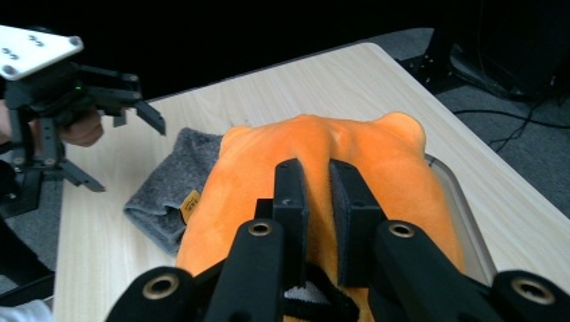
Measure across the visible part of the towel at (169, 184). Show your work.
True span ~ 16.9 cm
Endpoints: (147, 236), (194, 128)
Apparent span = sqrt((194 - 147)**2 + (236 - 128)**2) = 118 px
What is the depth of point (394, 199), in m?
0.091
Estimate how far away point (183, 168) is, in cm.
36.8
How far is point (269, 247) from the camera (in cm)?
6.1
